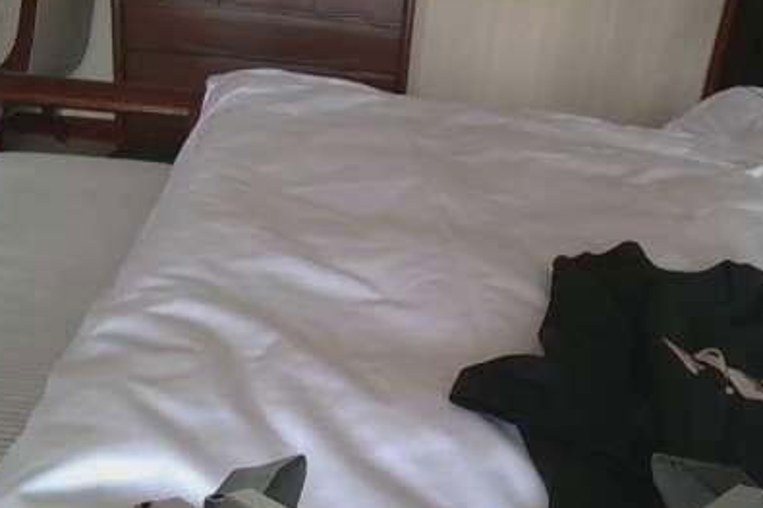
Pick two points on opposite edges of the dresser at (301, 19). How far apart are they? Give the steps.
Actual size: about 113.2 cm
Edges: (114, 8), (411, 26)
Size in the image = sqrt((411 - 114)^2 + (26 - 8)^2) = 298 px
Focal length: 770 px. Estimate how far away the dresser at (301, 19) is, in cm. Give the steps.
Depth = focal length * actual size / size in the image = 770 * 113.2 / 298 = 292.5 cm
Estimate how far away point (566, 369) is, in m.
0.538
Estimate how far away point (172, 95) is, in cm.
161.2
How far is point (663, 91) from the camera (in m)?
3.823
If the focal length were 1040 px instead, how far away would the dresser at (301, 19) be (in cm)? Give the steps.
Depth = focal length * actual size / size in the image = 1040 * 113.2 / 298 = 395.1 cm
